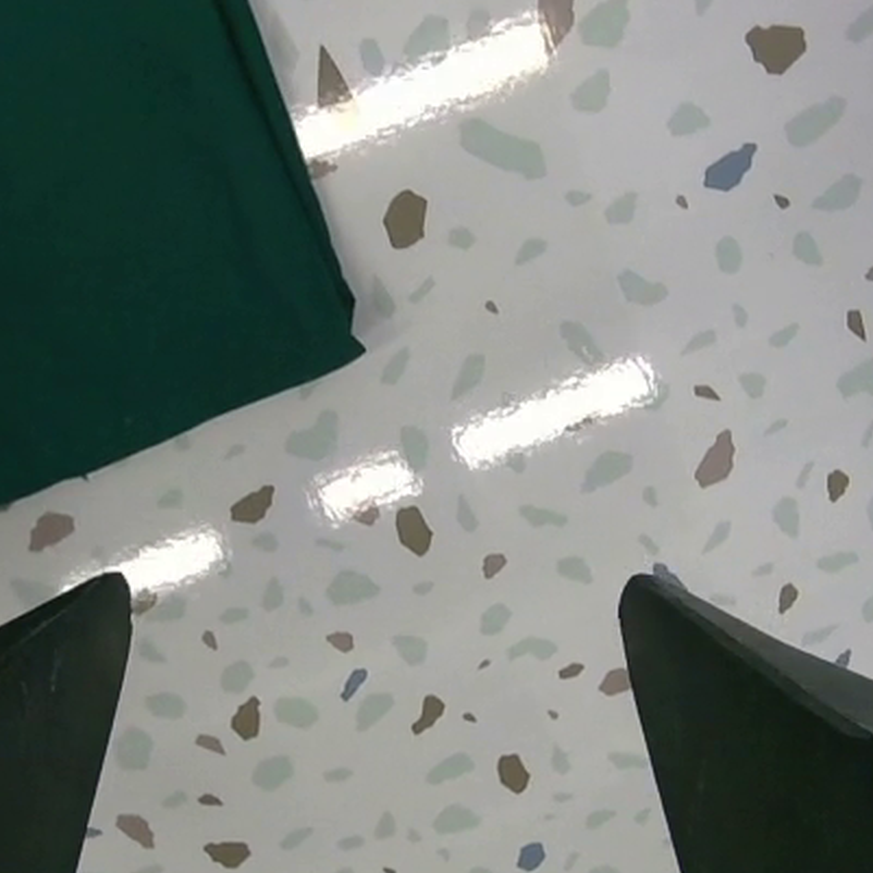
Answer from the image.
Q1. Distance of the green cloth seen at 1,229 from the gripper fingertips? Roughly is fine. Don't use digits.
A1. twenty-one centimetres

